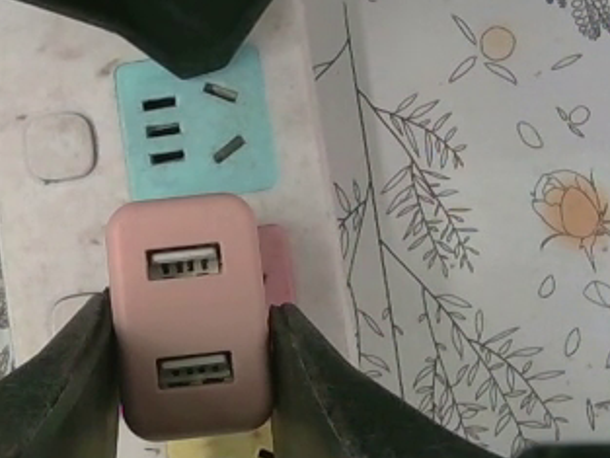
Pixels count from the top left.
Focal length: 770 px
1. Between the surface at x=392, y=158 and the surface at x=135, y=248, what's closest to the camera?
The surface at x=135, y=248 is in front.
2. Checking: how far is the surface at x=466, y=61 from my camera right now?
Looks like 210 millimetres.
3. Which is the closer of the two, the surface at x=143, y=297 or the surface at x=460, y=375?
The surface at x=143, y=297 is in front.
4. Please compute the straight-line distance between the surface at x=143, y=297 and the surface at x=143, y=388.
They're about 15 millimetres apart.
